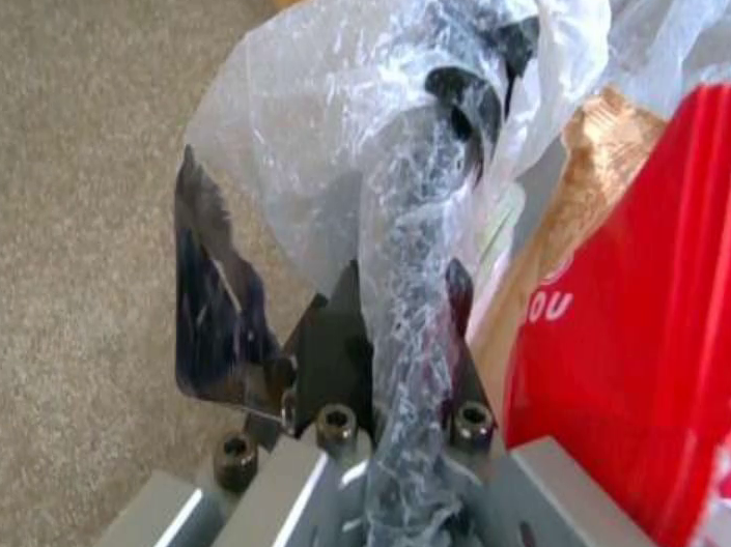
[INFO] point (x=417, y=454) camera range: 101 mm
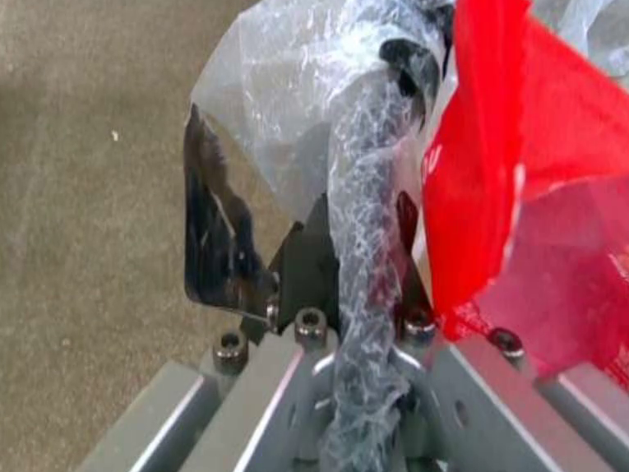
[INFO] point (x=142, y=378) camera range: 380 mm
